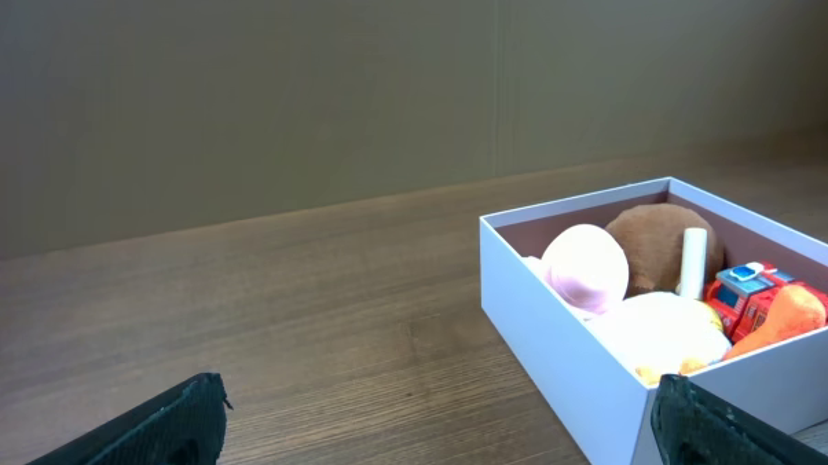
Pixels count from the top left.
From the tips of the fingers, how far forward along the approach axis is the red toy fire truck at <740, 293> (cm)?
That'd be 17.6 centimetres.

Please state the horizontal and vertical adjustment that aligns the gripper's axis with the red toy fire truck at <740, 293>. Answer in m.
It's 0.197 metres to the right and 0.089 metres down in the gripper's frame.

